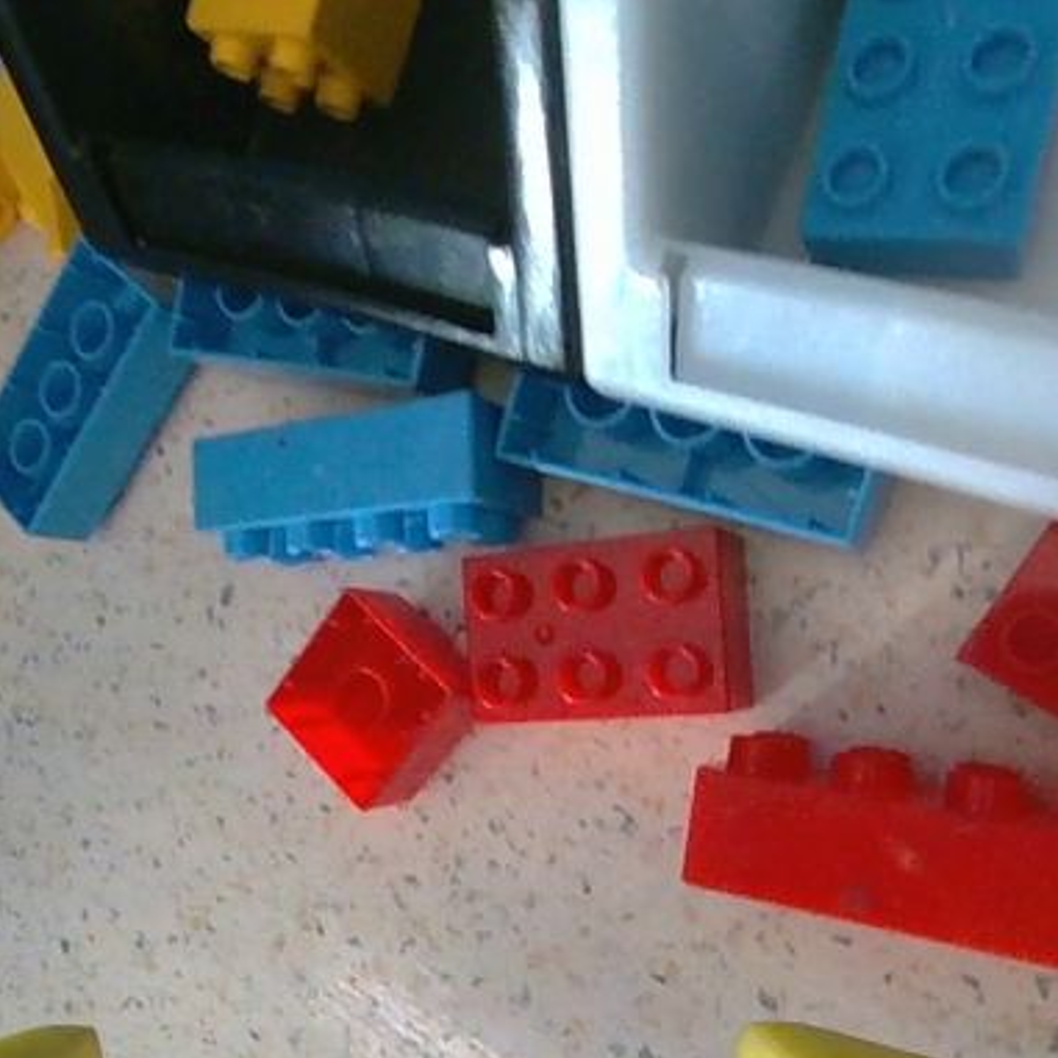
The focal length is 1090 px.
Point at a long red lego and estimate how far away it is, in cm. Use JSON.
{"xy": [928, 862], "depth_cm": 15.4}
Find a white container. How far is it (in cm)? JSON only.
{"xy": [895, 373], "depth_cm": 14.6}
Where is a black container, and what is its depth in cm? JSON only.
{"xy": [315, 231], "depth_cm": 19.5}
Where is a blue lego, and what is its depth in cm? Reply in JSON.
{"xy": [937, 123], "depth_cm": 15.8}
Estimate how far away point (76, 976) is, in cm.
28.3
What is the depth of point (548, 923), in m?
0.216
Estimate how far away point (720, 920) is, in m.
0.199
